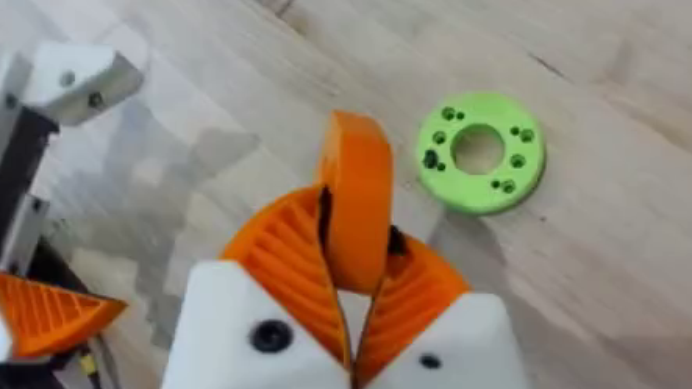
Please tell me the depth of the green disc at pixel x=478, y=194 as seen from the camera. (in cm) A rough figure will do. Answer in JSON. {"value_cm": 39}
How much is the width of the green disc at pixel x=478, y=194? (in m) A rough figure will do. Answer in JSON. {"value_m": 0.09}
